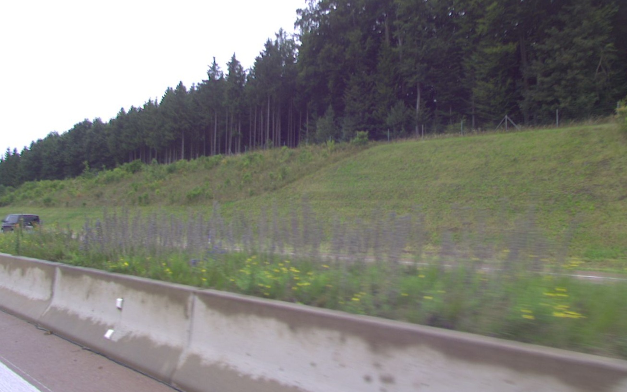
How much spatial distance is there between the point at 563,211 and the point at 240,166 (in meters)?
48.2

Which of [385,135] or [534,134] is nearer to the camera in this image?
[534,134]

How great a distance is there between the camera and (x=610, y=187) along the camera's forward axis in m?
27.8

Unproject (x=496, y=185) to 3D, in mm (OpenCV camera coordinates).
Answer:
(13116, -736, 33709)

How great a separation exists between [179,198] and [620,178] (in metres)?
51.0

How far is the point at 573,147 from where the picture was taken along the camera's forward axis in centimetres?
3565

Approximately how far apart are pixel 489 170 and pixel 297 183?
2210cm

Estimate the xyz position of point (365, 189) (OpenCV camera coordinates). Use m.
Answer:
(4.72, -0.60, 42.97)

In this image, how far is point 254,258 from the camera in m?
6.70

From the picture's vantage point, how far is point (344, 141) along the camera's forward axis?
6879cm

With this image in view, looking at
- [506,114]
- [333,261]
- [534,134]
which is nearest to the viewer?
[333,261]

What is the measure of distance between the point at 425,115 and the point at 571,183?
3088 centimetres

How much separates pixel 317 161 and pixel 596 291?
5690cm

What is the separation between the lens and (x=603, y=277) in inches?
143

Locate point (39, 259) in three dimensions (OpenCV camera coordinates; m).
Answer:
(-4.45, 1.01, 8.03)

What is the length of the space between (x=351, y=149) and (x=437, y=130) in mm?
11162

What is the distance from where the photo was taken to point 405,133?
61894 mm

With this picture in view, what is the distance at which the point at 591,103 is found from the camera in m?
44.0

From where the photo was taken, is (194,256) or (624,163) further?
(624,163)

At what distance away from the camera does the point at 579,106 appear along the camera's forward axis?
43.9 m

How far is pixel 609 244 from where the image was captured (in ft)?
72.9

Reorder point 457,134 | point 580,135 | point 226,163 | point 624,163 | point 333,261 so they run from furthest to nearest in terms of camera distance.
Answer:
1. point 226,163
2. point 457,134
3. point 580,135
4. point 624,163
5. point 333,261

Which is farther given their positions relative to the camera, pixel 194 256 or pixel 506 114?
pixel 506 114
